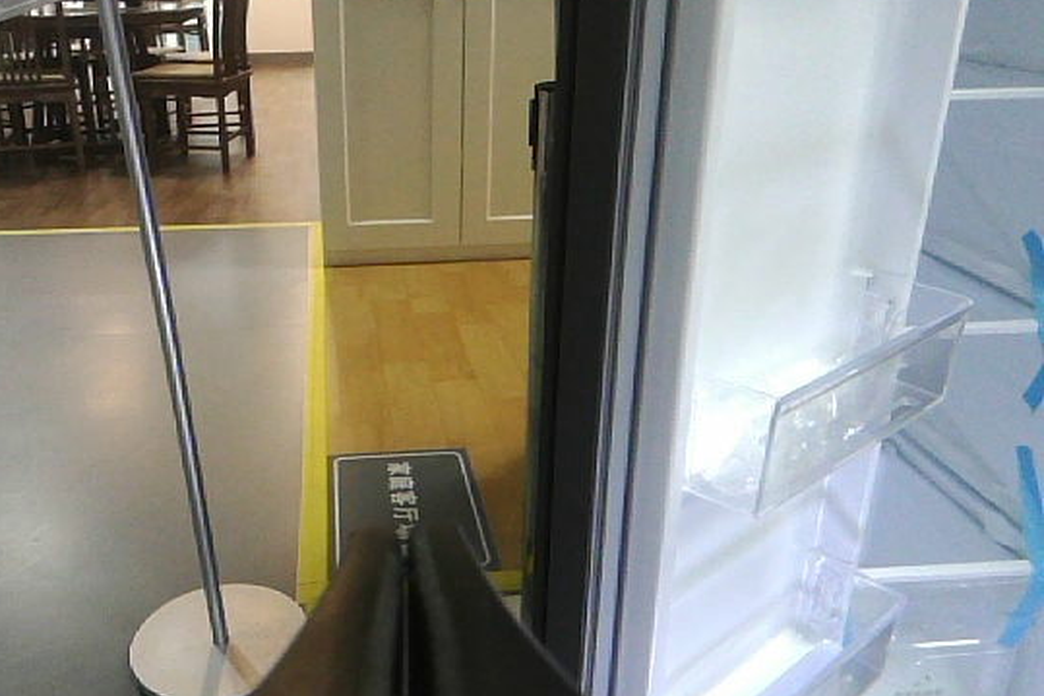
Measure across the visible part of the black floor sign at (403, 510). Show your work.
True size ≈ 29.6 cm
Edge pixels: (334, 513), (483, 508)
Apparent size = √((483 - 334)² + (513 - 508)²) = 149 px
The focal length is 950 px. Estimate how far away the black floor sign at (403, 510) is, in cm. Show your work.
Distance = focal length · true size / apparent size = 950 · 29.6 / 149 = 188.7 cm
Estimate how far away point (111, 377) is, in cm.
252.9
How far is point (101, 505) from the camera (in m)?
1.96
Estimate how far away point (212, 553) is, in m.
1.42
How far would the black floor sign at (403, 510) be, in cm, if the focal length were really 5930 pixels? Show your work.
Distance = focal length · true size / apparent size = 5930 · 29.6 / 149 = 1178.0 cm
